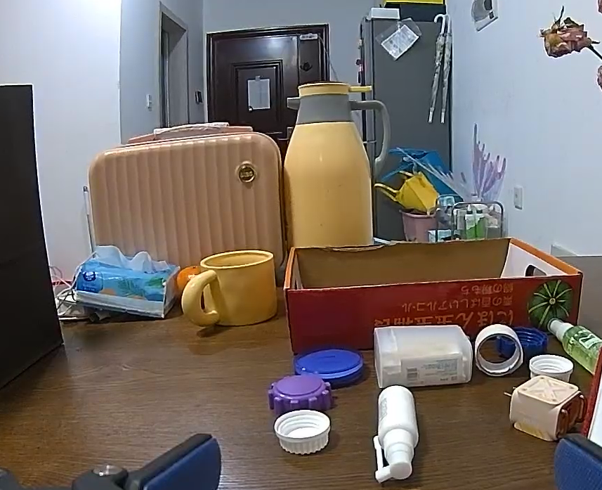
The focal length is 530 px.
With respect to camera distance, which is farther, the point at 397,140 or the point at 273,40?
the point at 273,40

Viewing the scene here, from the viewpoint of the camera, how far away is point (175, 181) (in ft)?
2.564

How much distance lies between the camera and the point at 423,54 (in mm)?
3191

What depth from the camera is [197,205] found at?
0.789 metres

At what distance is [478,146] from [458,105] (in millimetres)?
508

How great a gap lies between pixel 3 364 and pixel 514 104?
85.69 inches

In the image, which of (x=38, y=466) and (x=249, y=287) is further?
(x=249, y=287)

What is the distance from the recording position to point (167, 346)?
1.968 ft

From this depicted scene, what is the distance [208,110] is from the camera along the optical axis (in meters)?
5.022

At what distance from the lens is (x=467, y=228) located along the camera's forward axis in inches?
87.56

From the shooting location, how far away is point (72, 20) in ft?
9.063

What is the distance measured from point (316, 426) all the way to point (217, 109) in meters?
4.939

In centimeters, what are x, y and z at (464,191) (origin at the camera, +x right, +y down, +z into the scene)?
(91.2, -31.4, 285.9)

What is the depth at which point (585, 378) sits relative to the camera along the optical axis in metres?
0.426

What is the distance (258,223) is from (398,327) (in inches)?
14.40

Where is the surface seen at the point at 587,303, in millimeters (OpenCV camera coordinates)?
(386, 73, 634)

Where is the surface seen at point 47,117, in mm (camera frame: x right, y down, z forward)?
(-1554, -800, 2868)

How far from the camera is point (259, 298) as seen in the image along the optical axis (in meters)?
0.653

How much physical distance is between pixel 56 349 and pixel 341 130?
51.4cm

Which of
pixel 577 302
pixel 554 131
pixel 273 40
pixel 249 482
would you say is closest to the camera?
pixel 249 482

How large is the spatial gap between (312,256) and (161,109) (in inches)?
136.27

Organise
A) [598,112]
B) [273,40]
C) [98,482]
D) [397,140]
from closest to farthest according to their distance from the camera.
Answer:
1. [98,482]
2. [598,112]
3. [397,140]
4. [273,40]

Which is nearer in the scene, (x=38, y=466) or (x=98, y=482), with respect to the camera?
(x=98, y=482)
